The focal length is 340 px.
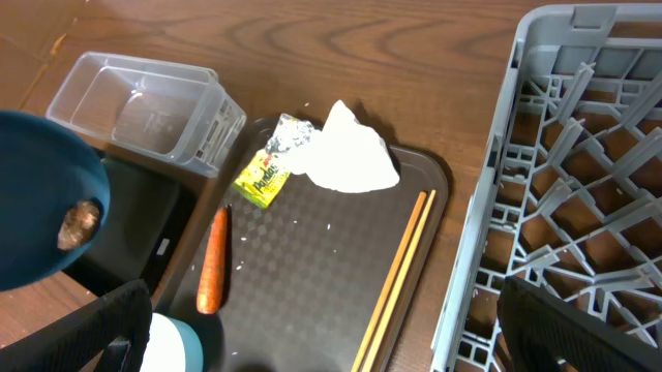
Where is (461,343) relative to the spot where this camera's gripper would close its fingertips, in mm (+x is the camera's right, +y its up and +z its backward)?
(125, -114, -216)

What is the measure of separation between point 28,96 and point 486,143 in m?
0.982

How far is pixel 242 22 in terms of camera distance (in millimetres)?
596

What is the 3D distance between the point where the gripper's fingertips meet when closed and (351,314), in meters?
0.290

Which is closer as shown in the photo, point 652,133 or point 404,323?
point 652,133

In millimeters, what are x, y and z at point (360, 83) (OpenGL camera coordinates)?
(45, 140, -464)

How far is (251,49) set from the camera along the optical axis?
1.852ft

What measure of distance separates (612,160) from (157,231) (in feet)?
1.736

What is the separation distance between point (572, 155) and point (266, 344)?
38.7 cm

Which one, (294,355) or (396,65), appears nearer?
(294,355)

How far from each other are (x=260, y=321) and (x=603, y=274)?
1.138 ft

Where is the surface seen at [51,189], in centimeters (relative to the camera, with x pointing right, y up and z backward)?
(-32.8, -0.6, -39.5)

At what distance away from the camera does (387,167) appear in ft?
1.266

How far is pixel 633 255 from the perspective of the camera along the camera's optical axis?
0.948ft

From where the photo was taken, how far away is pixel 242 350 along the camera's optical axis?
15.44 inches

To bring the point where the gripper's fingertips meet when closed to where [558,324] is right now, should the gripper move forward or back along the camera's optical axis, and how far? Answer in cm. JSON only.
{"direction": "back", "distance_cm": 2.2}

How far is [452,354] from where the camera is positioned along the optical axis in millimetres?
268

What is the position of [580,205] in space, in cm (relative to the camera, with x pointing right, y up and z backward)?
(24.2, -2.0, -31.8)

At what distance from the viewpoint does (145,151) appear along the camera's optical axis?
1.450 ft

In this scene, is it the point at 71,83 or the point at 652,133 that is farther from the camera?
the point at 71,83

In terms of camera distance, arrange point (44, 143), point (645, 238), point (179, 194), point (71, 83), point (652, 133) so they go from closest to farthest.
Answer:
point (652, 133) → point (645, 238) → point (44, 143) → point (179, 194) → point (71, 83)

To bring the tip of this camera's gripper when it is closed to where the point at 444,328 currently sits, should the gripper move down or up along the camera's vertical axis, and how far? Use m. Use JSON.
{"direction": "down", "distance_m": 0.070}

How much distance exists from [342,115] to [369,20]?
0.184m

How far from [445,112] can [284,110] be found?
22.4 cm

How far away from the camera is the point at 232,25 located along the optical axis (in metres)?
0.603

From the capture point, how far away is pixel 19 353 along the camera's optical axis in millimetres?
57

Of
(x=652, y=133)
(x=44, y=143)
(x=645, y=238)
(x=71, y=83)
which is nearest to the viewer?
(x=652, y=133)
